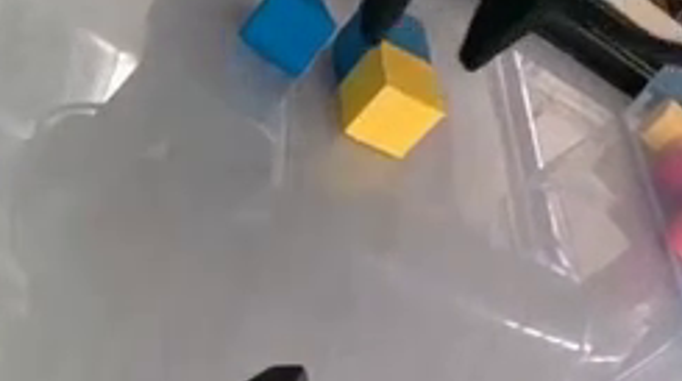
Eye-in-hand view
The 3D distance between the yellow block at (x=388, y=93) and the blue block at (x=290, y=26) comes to 47mm.
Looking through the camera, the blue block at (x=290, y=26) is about 356mm away.
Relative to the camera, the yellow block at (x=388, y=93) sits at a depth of 353mm.
